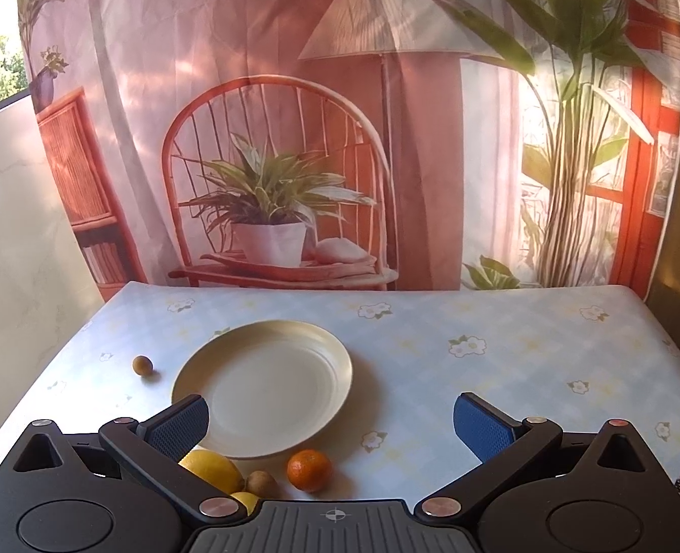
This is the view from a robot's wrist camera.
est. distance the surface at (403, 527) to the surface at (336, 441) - 0.304 metres
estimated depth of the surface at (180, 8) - 0.451 metres
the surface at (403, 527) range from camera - 0.051 metres
